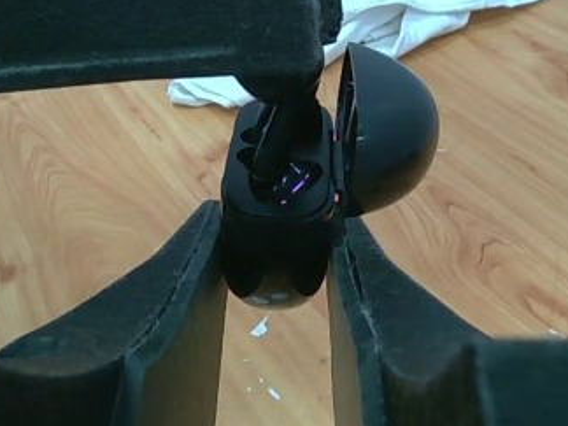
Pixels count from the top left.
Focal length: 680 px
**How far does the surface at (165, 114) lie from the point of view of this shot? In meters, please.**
Its depth is about 0.556 m.

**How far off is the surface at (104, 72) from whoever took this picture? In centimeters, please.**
10.5 cm, roughly.

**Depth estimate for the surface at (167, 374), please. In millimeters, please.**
That's 81 mm.

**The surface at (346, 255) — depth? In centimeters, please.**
It's 11.4 cm away.

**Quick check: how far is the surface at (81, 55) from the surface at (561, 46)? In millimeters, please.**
I get 549 mm.

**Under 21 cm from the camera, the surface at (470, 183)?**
No.

